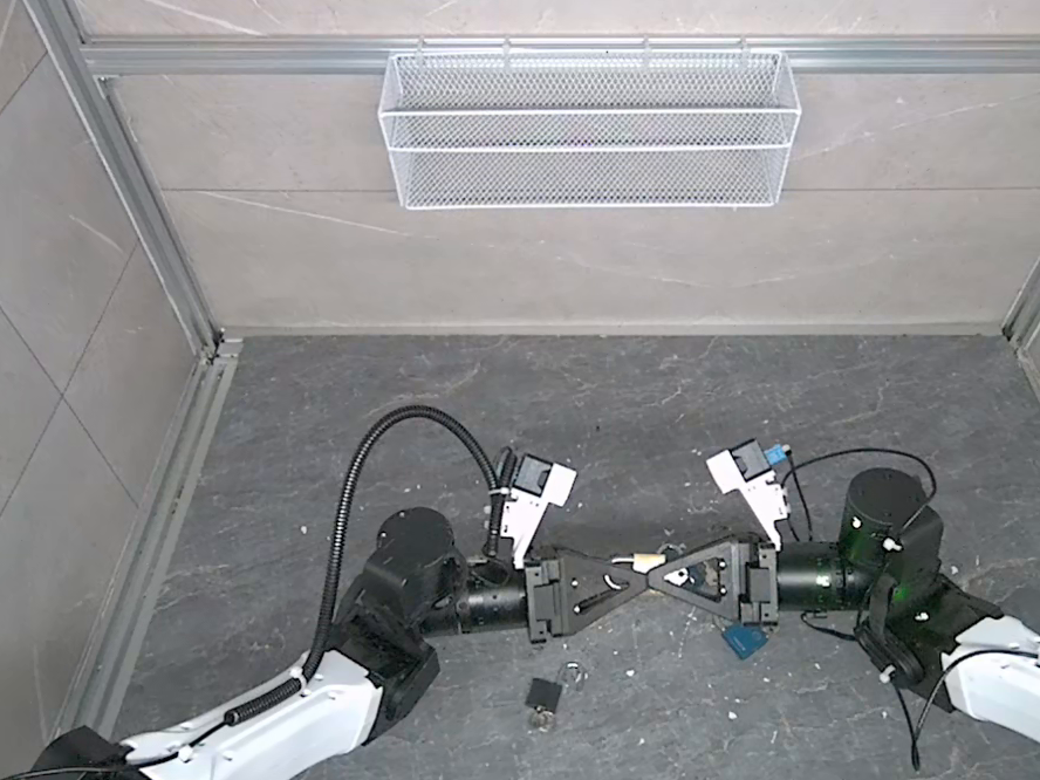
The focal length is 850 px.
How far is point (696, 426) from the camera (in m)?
1.130
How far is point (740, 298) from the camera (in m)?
1.231
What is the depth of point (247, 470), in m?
1.087
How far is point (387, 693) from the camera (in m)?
0.616
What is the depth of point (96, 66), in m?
0.932
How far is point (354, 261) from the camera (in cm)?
115.8
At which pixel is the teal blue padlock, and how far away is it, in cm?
(743, 641), 91.9 cm
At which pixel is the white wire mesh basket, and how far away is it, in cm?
(447, 145), 95.6 cm
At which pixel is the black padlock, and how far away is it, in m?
(544, 695), 0.891 m
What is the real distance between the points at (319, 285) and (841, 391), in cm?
74.1
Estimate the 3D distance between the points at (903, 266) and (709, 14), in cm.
47.1
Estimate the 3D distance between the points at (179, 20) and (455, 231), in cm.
39.1
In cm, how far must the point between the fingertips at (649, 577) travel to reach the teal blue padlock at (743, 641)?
25.6
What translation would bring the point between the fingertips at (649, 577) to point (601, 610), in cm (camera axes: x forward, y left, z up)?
-2.0, 4.1, -2.3
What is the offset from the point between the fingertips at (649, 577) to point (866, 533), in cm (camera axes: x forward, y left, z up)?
-8.7, -15.3, 5.0
